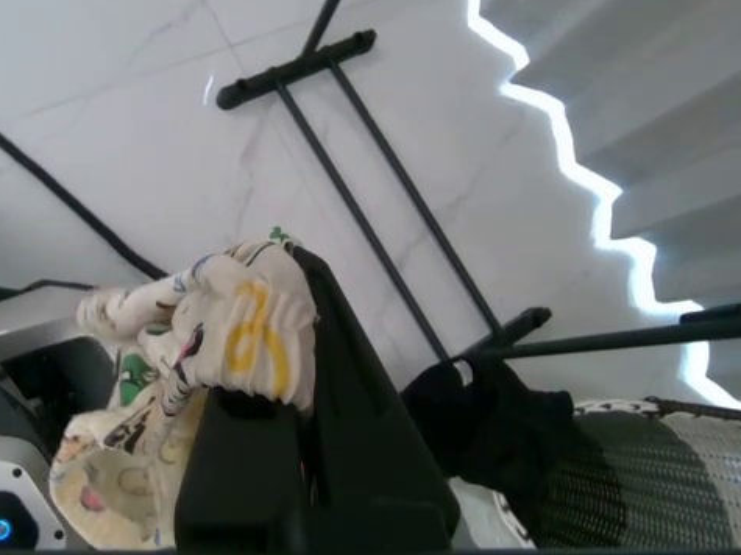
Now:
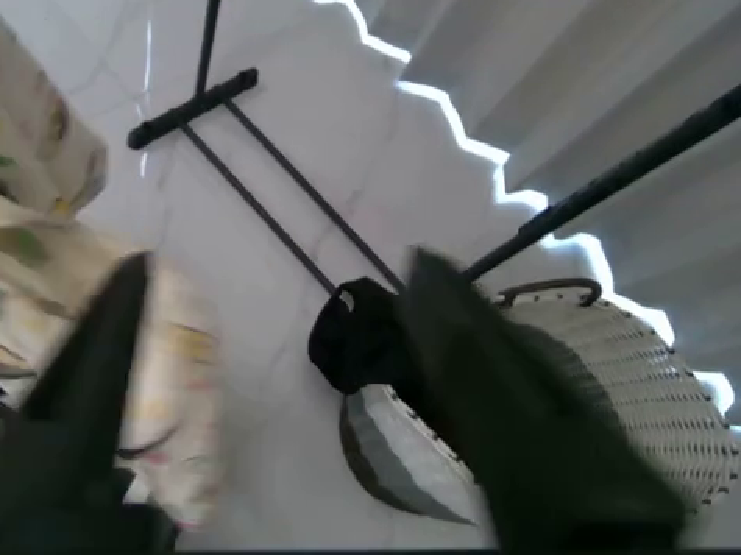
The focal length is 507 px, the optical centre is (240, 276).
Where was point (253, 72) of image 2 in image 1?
[370, 35]
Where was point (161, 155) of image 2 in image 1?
[251, 121]
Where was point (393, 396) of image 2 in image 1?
[504, 507]
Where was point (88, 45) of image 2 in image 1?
out of view
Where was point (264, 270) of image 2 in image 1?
[343, 273]
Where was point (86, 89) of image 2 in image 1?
[178, 28]
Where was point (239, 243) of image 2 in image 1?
[321, 238]
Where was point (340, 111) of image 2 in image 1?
[460, 98]
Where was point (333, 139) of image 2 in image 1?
[445, 130]
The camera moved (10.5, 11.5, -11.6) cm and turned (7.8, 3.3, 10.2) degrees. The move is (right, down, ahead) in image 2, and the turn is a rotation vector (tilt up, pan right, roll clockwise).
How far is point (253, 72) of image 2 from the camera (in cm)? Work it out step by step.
Match in image 1: (370, 35)
Lens distortion: small
Without the rotation = (370, 35) rotated by (-7.8, -3.3, -10.2) degrees = (298, 102)
Parallax in x = 298 - 253 = 45 px
Pixels from centre = 298 - 240 = 58 px
Depth = (focal length × move right - pixels from centre × move ahead) / parallax = (507 × 10.5 - 58 × (-11.6)) / 45 = (5323.5 - (-672.8)) / 45 = 5996.3 / 45 = 133.3 cm
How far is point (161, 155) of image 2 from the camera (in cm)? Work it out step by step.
Match in image 1: (251, 121)
Lens distortion: small
Without the rotation = (251, 121) rotated by (-7.8, -3.3, -10.2) degrees = (201, 196)
Parallax in y = 196 - 155 = 41 px
Pixels from centre = 196 - 276 = -80 px
Depth = (focal length × move down - pixels from centre × move ahead) / parallax = (507 × 11.5 - (-80) × (-11.6)) / 41 = (5830.5 - 928) / 41 = 4902.5 / 41 = 119.6 cm
